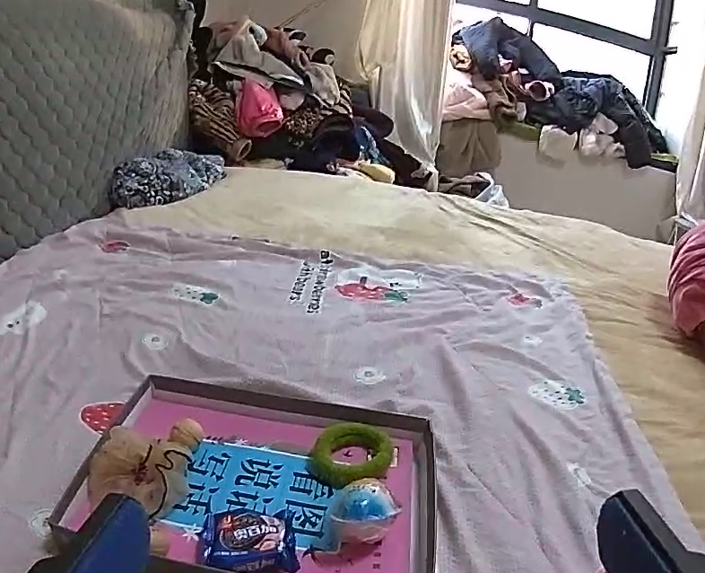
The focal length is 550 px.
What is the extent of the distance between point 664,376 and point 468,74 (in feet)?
7.757

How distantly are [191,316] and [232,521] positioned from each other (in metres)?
0.391

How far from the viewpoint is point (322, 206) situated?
1432 mm

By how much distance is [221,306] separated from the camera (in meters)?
0.777

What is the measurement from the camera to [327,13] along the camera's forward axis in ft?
8.288

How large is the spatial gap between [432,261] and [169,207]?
0.652 m

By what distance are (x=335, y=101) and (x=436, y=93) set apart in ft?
2.113

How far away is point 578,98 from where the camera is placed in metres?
2.724

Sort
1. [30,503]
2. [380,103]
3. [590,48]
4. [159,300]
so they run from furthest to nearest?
[590,48]
[380,103]
[159,300]
[30,503]

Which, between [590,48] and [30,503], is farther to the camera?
[590,48]

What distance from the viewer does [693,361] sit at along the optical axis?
81.3 cm

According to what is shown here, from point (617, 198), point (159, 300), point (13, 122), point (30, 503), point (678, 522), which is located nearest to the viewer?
point (30, 503)

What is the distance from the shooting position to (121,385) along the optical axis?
1.920 ft

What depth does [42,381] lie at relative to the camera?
0.563 meters

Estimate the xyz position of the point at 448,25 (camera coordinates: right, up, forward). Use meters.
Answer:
(0.450, 1.284, 2.458)

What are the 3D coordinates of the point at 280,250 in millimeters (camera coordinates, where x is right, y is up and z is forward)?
(-132, 67, 1006)

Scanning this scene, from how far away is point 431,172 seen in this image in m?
2.360

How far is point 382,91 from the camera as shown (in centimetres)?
251.7

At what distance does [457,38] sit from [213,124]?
1691 mm

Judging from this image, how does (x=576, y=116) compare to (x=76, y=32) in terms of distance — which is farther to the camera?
(x=576, y=116)

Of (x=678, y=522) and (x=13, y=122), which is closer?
(x=678, y=522)

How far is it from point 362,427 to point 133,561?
45.0cm

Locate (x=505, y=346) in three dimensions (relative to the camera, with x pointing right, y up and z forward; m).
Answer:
(0.217, -0.083, 0.759)
